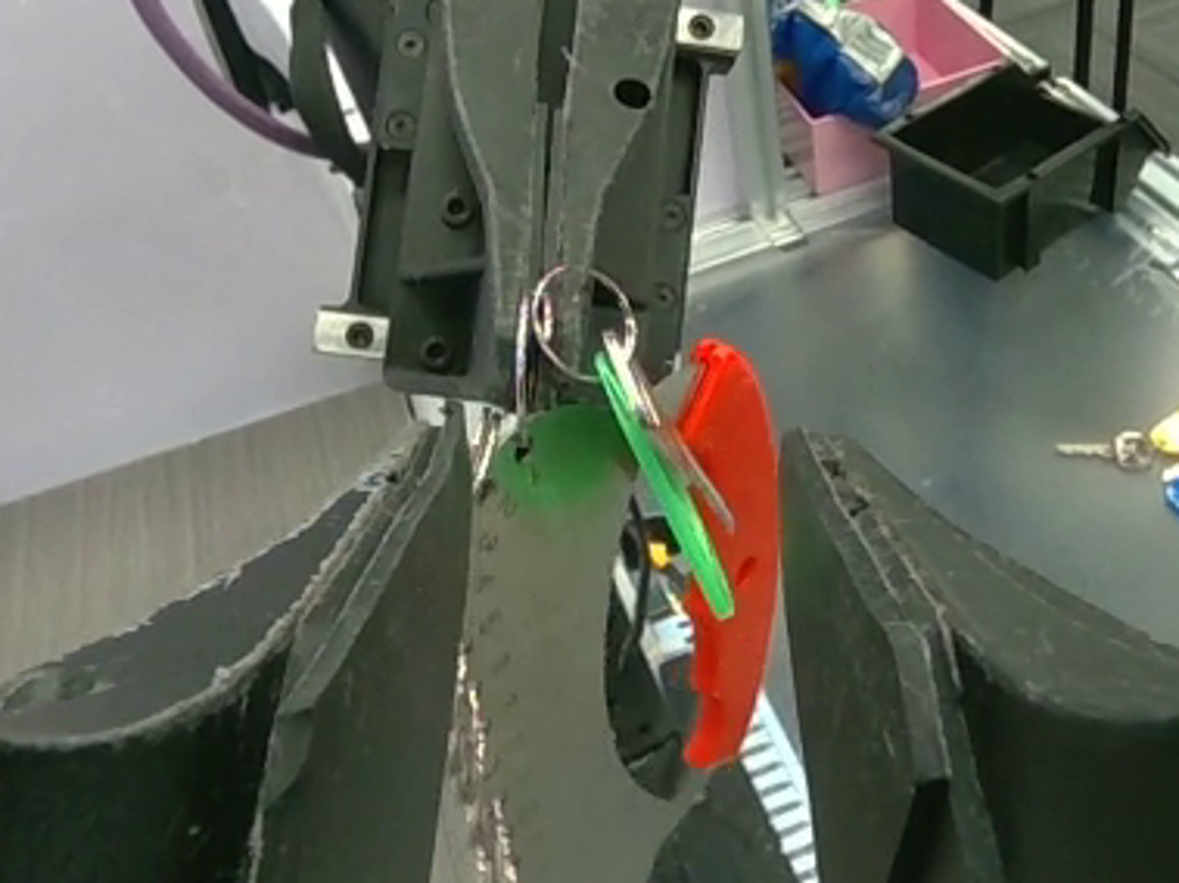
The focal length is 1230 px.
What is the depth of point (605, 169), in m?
0.22
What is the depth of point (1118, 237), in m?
0.85
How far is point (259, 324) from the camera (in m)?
0.85
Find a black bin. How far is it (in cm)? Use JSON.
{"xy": [997, 203], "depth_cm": 78.5}
